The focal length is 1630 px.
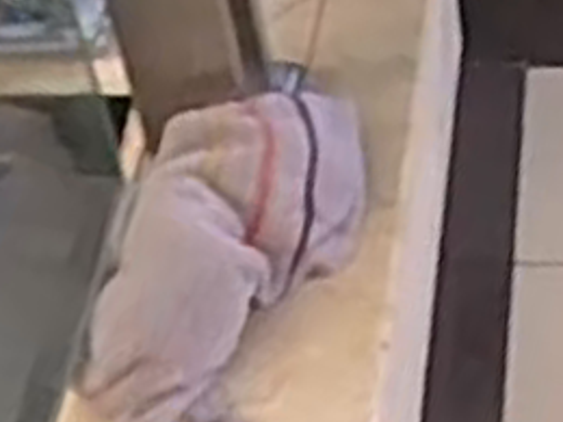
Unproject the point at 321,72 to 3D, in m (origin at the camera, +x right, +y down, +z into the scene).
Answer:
(0.024, -0.083, 0.982)

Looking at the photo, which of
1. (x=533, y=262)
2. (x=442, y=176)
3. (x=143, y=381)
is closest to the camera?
(x=143, y=381)

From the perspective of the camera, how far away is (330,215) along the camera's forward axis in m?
0.869

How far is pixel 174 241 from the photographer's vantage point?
78.3 cm

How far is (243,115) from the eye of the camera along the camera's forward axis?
843mm

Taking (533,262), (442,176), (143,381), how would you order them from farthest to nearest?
1. (533,262)
2. (442,176)
3. (143,381)

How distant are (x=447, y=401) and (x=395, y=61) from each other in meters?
0.208

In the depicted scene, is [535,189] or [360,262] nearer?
[360,262]

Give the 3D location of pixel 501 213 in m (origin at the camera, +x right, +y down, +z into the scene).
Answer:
(0.139, 0.002, 1.025)

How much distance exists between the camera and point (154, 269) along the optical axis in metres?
0.786

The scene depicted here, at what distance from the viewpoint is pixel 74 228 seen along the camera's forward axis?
117.2 cm

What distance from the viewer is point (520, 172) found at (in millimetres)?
1048

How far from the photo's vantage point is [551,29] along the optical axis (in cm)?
113.9

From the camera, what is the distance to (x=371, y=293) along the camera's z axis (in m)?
0.843

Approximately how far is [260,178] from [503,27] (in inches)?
14.23

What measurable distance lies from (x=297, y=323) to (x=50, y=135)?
0.178 metres

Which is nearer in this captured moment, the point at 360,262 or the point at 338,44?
the point at 360,262

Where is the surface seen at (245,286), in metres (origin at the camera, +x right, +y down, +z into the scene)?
(-0.017, 0.037, 0.803)

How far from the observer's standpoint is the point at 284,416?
0.804m

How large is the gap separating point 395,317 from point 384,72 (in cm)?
19.6

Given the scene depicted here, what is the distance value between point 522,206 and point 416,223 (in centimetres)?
15.9

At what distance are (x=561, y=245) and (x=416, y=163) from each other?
0.474 feet

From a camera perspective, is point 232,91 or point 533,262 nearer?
point 232,91
